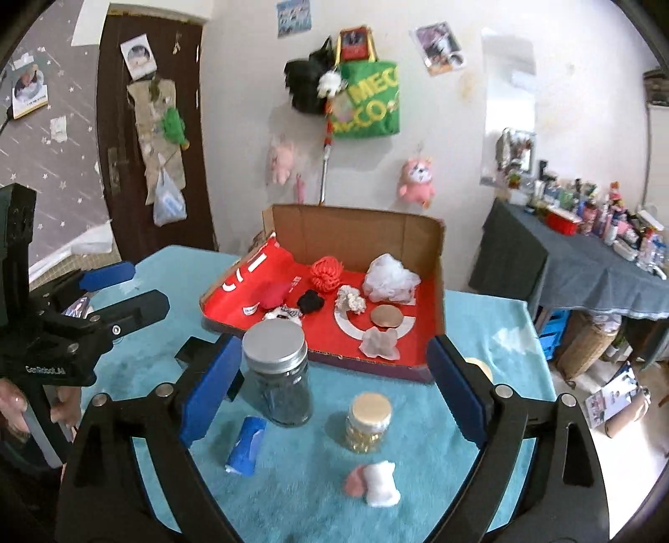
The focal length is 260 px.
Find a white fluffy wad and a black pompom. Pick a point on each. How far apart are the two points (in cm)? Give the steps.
White fluffy wad: at (389, 278), depth ~ 43.1 cm
Black pompom: at (310, 302), depth ~ 41.8 cm
Difference across the image ~ 13.7 cm
Depth difference = 43.1 - 41.8 = 1.3 cm
Distance = sqrt(difference across the image**2 + depth difference**2) = sqrt(13.7**2 + 1.3**2) = 13.8 cm
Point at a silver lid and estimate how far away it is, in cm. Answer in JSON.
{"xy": [275, 342], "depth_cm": 21.2}
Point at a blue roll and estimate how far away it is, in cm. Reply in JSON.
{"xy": [248, 445], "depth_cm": 21.5}
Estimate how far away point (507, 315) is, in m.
0.406
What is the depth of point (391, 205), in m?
1.343
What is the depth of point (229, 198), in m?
1.667
